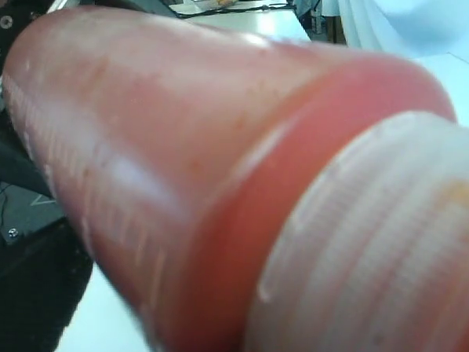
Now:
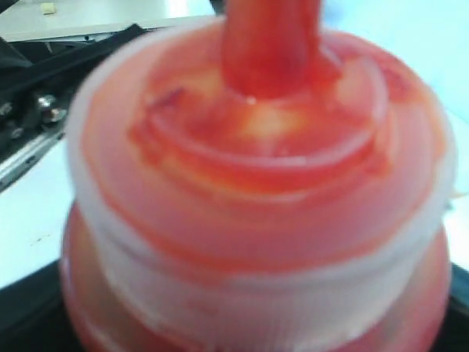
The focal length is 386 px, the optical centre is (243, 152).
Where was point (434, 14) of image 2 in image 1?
out of view
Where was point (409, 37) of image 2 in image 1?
out of view
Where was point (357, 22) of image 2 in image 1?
out of view
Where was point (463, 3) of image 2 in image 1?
out of view
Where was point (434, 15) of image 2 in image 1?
out of view
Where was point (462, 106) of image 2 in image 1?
out of view
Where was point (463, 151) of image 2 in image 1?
out of view
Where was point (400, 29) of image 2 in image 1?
out of view
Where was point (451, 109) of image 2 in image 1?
out of view
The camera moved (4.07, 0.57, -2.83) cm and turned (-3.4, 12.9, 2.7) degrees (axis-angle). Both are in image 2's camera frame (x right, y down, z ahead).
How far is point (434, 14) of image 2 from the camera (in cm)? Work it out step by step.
Same point in image 1: out of view, so can't triangulate
Depth ≈ 55.4 cm
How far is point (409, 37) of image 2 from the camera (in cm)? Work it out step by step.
Same point in image 1: out of view, so can't triangulate
Depth ≈ 62.5 cm
